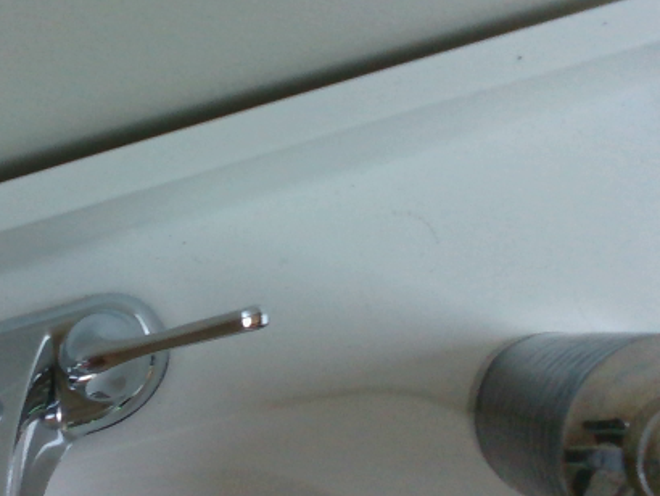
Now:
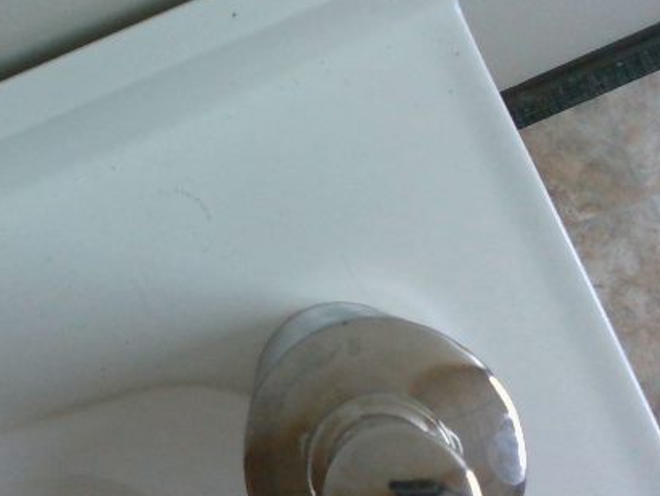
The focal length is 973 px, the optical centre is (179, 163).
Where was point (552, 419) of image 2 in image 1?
out of view
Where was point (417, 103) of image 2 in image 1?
[646, 161]
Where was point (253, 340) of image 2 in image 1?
[471, 362]
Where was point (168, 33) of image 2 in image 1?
[448, 67]
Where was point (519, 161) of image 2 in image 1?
out of view
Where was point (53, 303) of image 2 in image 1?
[285, 303]
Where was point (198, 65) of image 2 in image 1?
[464, 100]
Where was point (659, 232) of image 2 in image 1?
out of view
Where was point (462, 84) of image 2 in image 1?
out of view
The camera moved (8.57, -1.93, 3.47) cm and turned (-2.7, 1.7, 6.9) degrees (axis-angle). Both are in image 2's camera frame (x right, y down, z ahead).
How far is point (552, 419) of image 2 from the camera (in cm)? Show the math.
In image 1: out of view, so can't triangulate
Depth ~ 35.8 cm
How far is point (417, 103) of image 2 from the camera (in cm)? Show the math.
In image 1: (646, 161)
Lens distortion: small
Corrected for the turn = (646, 161) rotated by (2.7, -1.7, -6.9) degrees = (606, 62)
Shift in x = 606 - 417 = 189 px
Pixels from centre = 606 - 179 = 427 px
Depth = (focal length * move right - pixels from centre * move ahead) / shift = (973 * 8.57 - 427 * 3.47) / 189 = (8338.61 - 1481.69) / 189 = 6856.92 / 189 = 36.3 cm
